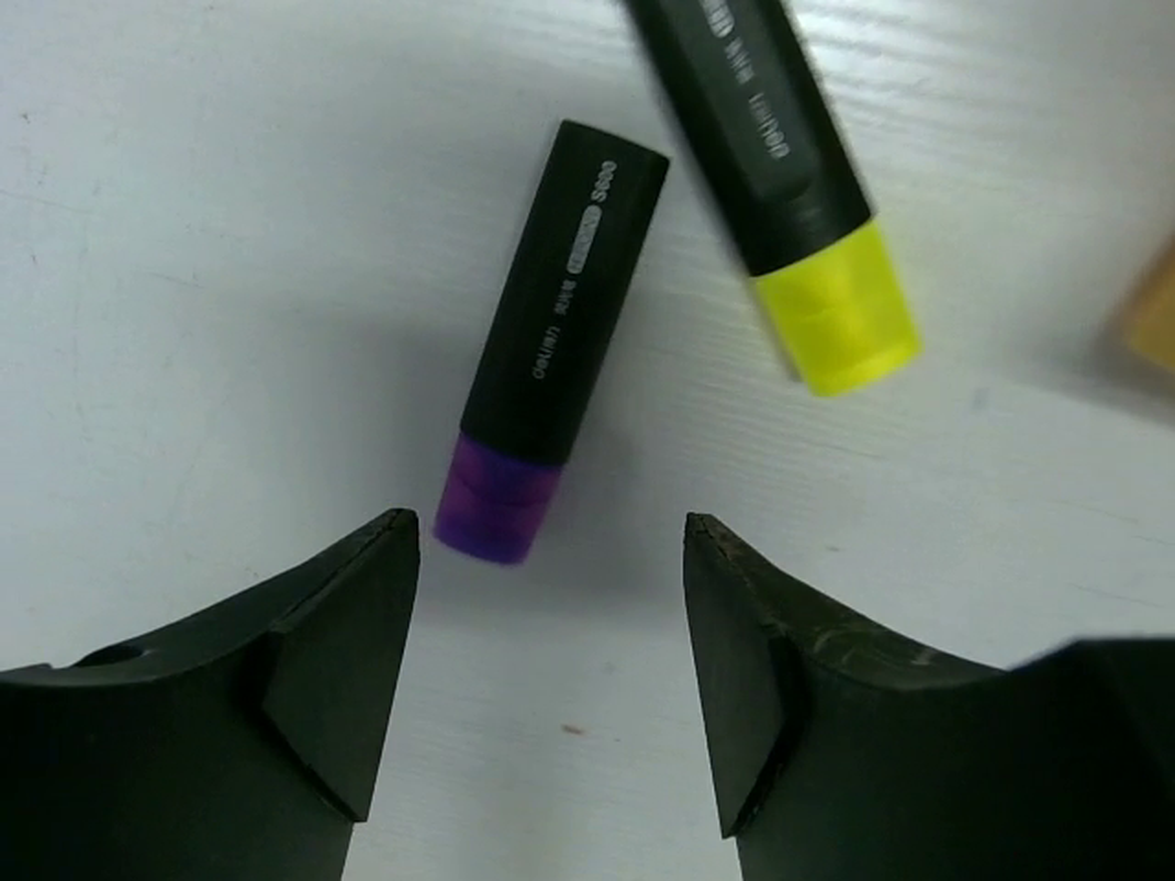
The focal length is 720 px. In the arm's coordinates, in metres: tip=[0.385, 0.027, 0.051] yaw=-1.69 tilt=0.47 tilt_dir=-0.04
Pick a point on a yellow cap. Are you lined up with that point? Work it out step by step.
Yellow cap: at (838, 311)
Where the gripper would land: (556, 473)
Offset right in the picture ≈ 0.058 m
Offset up in the picture ≈ 0.042 m
Picture right, in the arm's axes = (cos(yaw), sin(yaw)) = (cos(-1.69), sin(-1.69)) = (-0.119, -0.993)
Picture up, in the arm's axes = (-sin(yaw), cos(yaw)) = (0.993, -0.119)
Move = offset right × picture right + offset up × picture up = 0.058 × (-0.119, -0.993) + 0.042 × (0.993, -0.119) = (0.035, -0.063) m
Goal = tip + move = (0.385, 0.027) + (0.035, -0.063) = (0.420, -0.036) m
Length of the move = √(0.035² + (-0.063)²) = 0.072 m
Lined up (within 0.02 m)? 0.072 ≥ 0.02, so no
